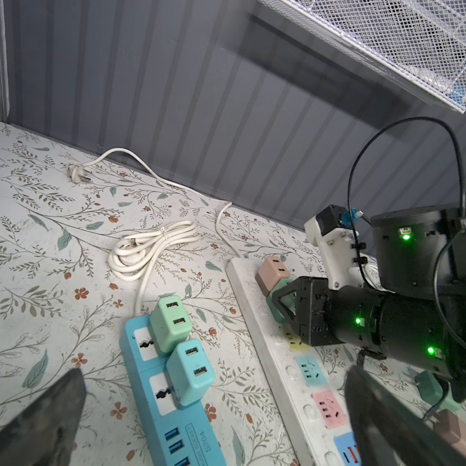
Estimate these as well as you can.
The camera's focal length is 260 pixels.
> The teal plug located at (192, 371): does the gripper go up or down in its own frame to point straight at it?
down
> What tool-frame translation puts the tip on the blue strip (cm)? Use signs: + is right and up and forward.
(-2.9, -16.2, 7.5)
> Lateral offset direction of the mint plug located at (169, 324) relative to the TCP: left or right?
left
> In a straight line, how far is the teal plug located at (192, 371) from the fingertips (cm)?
14.8
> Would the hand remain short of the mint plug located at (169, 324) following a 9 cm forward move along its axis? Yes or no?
Yes.
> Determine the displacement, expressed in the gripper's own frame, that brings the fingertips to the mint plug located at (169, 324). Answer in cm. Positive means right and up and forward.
(-4.1, -9.9, 12.7)
